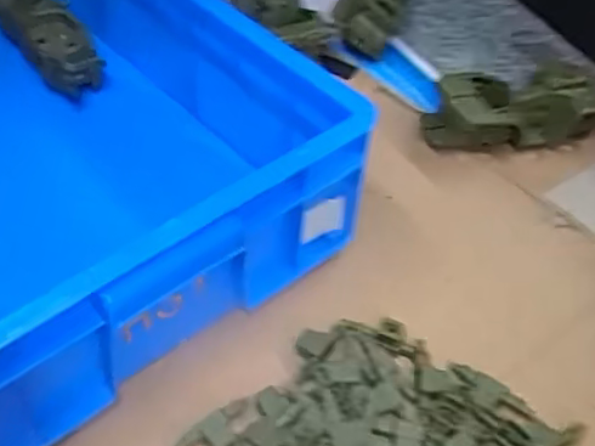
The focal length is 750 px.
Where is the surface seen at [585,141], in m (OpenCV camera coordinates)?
(0.295, -0.085, 0.795)

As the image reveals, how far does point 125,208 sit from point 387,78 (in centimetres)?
33.2

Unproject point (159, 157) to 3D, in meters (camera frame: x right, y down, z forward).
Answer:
(-0.146, -0.069, 0.777)

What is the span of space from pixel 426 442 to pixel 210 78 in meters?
0.390

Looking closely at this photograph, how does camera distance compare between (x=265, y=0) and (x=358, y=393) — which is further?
(x=265, y=0)

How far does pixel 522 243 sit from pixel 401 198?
11.7 centimetres

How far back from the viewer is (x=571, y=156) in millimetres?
782

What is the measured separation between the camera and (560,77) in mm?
761

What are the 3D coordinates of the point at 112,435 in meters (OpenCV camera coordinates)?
(-0.139, 0.157, 0.557)

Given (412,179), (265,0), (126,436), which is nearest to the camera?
(126,436)

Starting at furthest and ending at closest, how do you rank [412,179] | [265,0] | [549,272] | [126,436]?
[265,0] → [412,179] → [549,272] → [126,436]

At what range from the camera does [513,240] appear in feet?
2.296

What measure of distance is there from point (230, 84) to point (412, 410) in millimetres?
337

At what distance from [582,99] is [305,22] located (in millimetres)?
294

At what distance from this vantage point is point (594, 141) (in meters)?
0.794

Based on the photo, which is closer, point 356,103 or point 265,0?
point 356,103

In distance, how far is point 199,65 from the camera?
28.89 inches

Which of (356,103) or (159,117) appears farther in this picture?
(159,117)

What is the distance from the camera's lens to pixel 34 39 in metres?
0.767

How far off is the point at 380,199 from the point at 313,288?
133 millimetres

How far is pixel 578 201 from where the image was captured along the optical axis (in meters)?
0.757

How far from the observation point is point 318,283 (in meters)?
0.646

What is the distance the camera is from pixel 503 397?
580 mm
